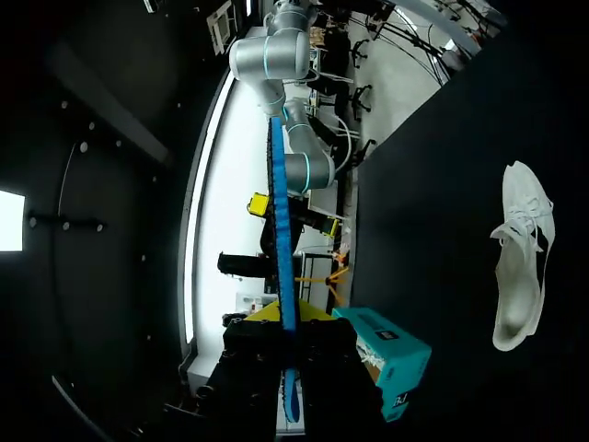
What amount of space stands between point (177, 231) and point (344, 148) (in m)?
2.730

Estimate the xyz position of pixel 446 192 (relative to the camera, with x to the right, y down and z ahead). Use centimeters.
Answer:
(38.2, -8.2, 36.5)

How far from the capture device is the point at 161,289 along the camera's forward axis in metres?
2.600

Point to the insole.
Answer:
(281, 231)

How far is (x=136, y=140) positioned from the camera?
1.601 m

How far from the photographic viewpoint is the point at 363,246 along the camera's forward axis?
839 millimetres

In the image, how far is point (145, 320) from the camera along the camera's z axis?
7.788 ft

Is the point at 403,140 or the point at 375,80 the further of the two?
the point at 375,80

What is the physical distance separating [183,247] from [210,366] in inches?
91.28

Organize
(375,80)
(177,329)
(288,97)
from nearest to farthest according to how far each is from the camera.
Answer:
(375,80) → (177,329) → (288,97)

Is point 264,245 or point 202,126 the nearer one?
point 264,245

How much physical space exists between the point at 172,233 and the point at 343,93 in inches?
136.61

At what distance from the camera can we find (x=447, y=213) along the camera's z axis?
14.24 inches

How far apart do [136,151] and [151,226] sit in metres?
1.335

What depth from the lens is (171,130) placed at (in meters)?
2.734

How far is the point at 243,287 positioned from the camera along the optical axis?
3126 millimetres

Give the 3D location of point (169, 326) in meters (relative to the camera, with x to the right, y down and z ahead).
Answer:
(-2.141, 1.755, 2.563)

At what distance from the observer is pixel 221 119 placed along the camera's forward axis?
332.3 cm
